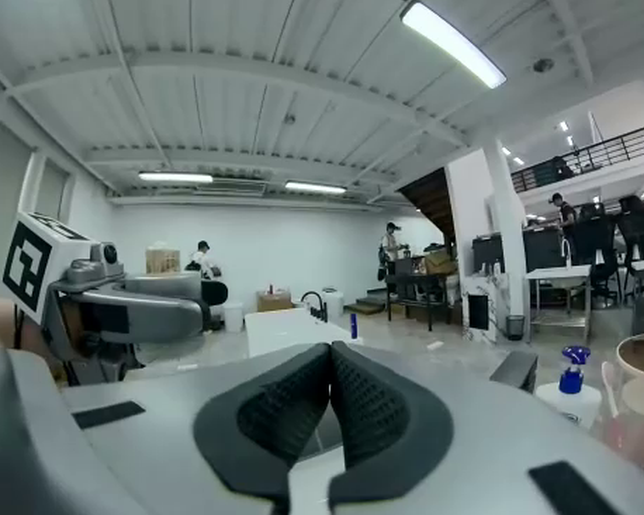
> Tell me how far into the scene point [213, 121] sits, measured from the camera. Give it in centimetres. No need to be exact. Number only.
236
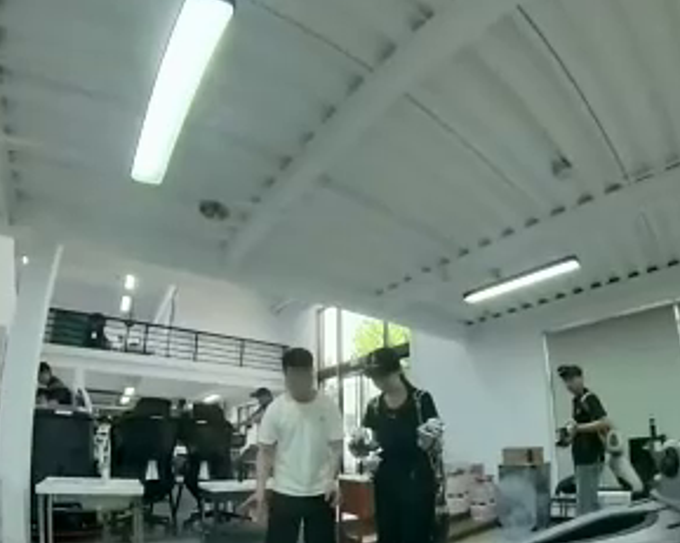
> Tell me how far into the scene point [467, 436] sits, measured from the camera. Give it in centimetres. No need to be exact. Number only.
551
